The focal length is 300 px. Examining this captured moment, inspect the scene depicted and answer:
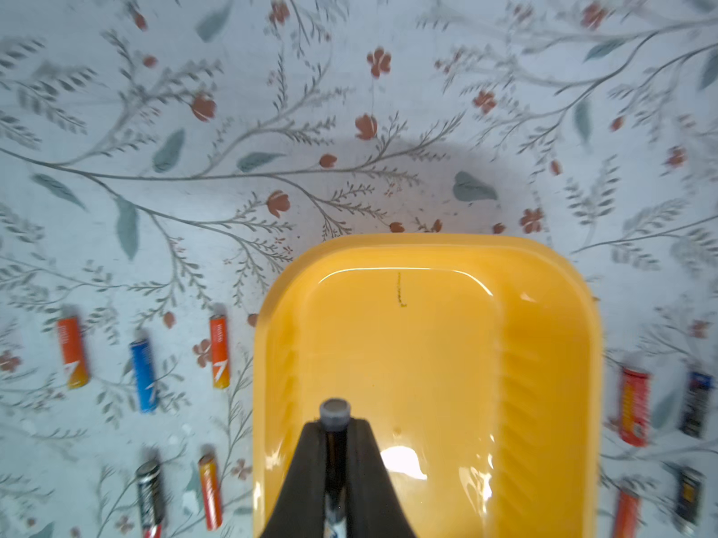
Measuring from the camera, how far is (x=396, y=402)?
7.76 inches

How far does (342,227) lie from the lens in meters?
0.193

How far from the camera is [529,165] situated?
0.199 metres

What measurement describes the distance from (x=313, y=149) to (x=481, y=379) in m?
0.177

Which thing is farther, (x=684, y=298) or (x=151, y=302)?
(x=684, y=298)

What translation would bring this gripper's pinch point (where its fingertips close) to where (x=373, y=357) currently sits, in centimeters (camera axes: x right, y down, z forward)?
(1.3, 0.3, 9.9)

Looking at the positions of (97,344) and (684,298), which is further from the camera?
(684,298)

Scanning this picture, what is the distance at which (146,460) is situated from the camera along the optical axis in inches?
7.65

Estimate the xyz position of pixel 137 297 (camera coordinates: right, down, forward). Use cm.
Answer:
(-14.2, 1.7, 18.8)

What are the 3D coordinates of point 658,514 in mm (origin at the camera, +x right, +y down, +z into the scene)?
(205, 157, 219)

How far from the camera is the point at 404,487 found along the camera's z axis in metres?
0.201

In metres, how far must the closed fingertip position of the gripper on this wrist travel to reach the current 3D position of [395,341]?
0.104

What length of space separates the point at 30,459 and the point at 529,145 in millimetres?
377

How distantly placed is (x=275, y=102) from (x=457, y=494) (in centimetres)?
26.6

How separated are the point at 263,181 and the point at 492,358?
18.3cm

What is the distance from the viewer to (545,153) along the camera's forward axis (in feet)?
0.652

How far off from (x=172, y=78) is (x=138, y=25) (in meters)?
0.035

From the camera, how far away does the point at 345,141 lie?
191 mm

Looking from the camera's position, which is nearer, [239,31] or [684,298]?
[239,31]

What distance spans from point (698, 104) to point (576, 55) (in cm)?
8.5

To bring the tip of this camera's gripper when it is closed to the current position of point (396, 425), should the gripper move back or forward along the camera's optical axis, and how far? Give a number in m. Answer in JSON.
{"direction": "forward", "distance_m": 0.102}

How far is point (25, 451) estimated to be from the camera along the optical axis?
0.188m

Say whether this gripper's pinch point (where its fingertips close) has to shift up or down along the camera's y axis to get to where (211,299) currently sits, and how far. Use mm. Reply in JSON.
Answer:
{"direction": "up", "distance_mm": 31}

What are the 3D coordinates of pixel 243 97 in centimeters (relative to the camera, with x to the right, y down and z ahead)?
(-7.2, -10.0, 18.5)

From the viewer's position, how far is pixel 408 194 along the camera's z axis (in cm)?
19.4
